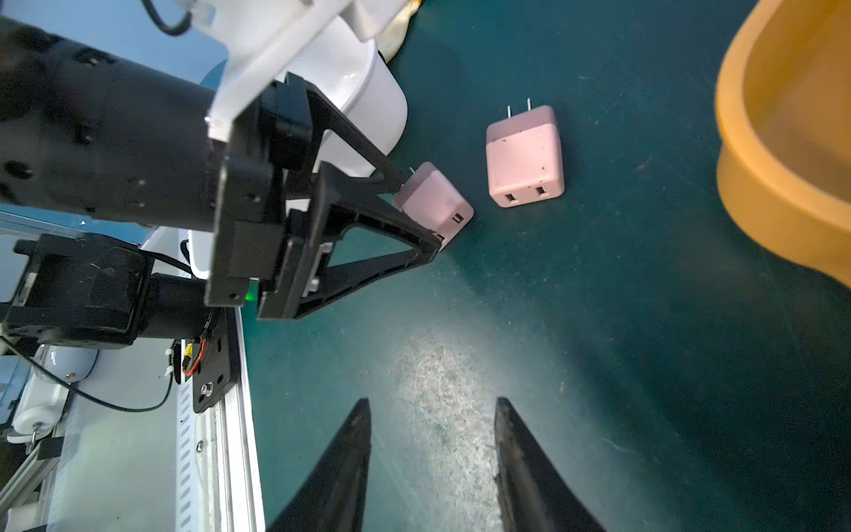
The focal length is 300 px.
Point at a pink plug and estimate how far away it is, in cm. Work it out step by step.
Position in the image: (524, 145)
Endpoints: (486, 156), (560, 149)
Span in the image = √((560 - 486)² + (156 - 149)²) = 74 px
True span ≈ 4.2 cm
Distance from the camera = focal length × true span / span in the image = 300 × 4.2 / 74 = 17.0 cm
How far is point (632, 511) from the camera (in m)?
0.127
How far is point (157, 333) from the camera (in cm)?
30.7
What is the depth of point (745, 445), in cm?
11.6
